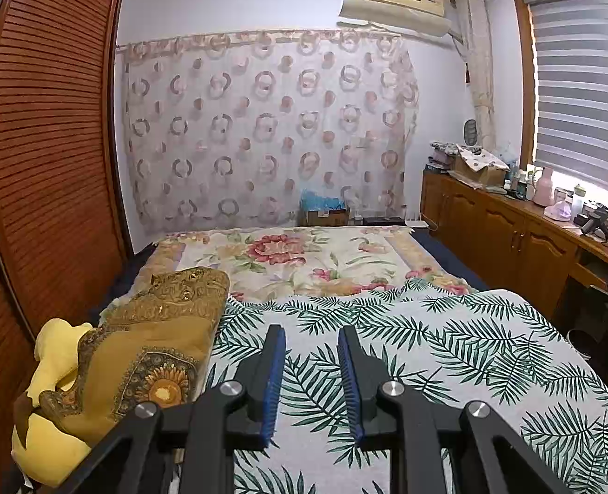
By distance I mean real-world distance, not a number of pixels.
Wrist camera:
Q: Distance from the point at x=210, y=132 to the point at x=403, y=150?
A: 1.48 m
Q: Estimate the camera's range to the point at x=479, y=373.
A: 0.36 m
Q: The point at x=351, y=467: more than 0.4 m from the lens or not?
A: no
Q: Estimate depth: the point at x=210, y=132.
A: 1.87 m
